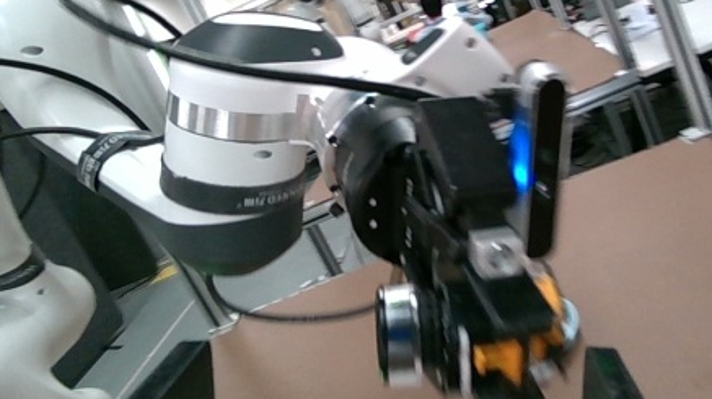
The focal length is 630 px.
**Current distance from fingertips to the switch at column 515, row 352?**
13.1 cm, roughly.

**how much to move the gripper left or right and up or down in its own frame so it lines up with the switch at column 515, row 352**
Move 4.3 cm right and 5.3 cm down.

